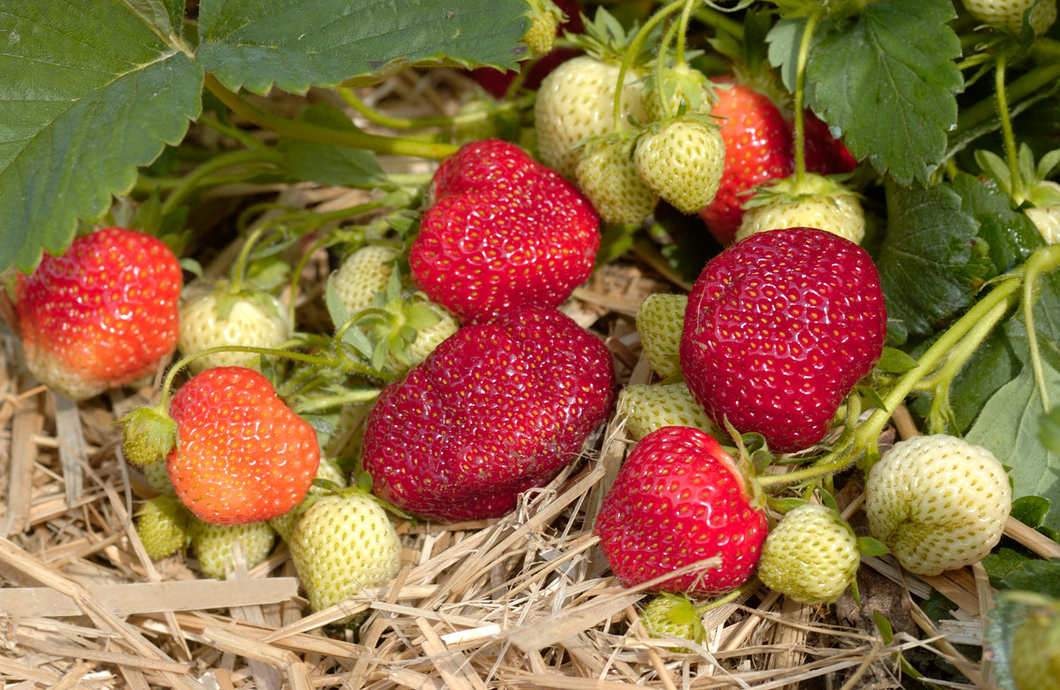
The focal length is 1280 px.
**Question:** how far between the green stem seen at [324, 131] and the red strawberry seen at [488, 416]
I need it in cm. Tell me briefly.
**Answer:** About 7.8 centimeters.

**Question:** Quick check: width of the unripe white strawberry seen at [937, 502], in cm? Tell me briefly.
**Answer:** About 2.5 centimeters.

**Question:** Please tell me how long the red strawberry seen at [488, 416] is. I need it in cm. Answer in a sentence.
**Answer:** That's around 5.3 centimeters.

